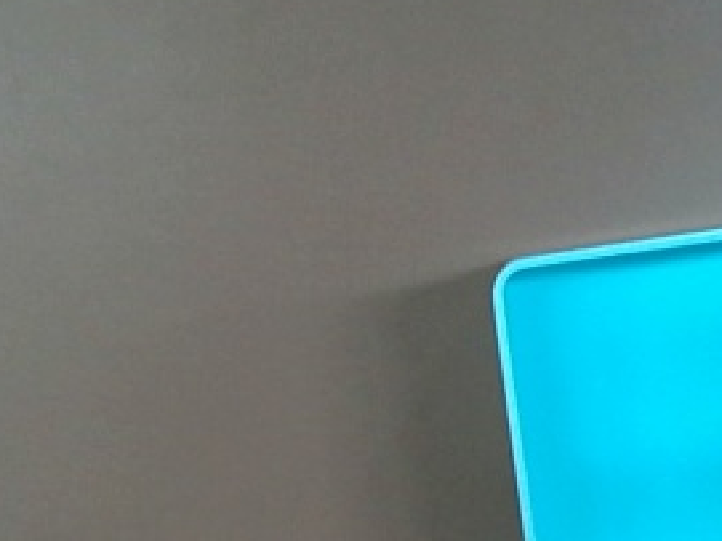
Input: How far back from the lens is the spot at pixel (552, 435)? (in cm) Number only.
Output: 53.4
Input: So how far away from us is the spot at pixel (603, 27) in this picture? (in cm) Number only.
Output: 51.3
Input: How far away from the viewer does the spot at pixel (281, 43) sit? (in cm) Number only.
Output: 52.2
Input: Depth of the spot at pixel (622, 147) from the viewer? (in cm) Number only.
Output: 51.8
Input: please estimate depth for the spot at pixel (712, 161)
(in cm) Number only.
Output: 51.6
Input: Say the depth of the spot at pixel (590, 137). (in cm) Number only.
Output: 51.8
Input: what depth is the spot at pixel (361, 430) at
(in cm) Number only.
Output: 54.0
